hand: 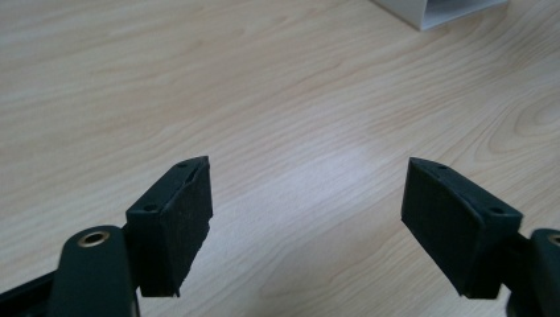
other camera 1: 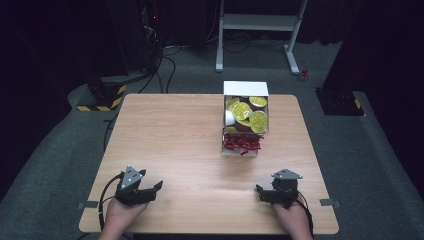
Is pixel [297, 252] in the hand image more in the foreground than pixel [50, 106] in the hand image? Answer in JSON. {"estimate": true}
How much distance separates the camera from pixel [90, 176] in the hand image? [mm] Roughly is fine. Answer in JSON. {"estimate_mm": 177}
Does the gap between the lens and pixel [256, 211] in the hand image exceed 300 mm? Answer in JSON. {"estimate": false}
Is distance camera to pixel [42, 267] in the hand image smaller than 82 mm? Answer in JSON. {"estimate": false}
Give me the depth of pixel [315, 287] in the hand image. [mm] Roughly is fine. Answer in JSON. {"estimate_mm": 138}
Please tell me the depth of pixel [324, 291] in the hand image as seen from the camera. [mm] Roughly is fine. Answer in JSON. {"estimate_mm": 137}
